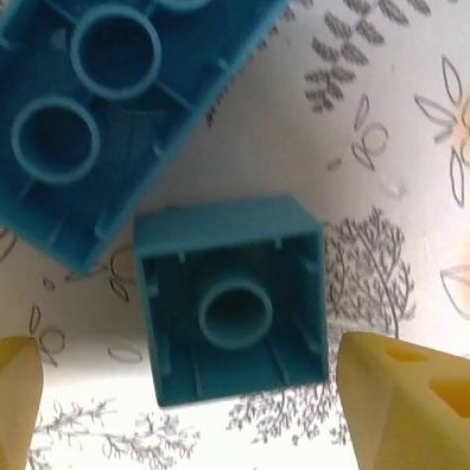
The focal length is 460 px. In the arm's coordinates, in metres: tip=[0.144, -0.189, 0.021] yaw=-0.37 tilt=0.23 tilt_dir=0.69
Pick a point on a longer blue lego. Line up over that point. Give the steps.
Longer blue lego: pixel (119, 67)
Spot straight below the gripper: (189, 355)
Offset right in the image ≈ -0.012 m
Offset up in the image ≈ 0.056 m
Image right, in the arm's axes = (cos(yaw), sin(yaw)) = (cos(-0.37), sin(-0.37)) = (0.932, -0.362)
Image up, in the arm's axes = (-sin(yaw), cos(yaw)) = (0.362, 0.932)
Move = offset right * image right + offset up * image up = -0.012 * (0.932, -0.362) + 0.056 * (0.362, 0.932) = (0.009, 0.057) m
Target = tip + move = (0.144, -0.189) + (0.009, 0.057) = (0.153, -0.132) m
Length of the move = sqrt(0.009^2 + 0.057^2) = 0.058 m
Lined up before moving (within 0.02 m)? 0.058 >= 0.02, so no
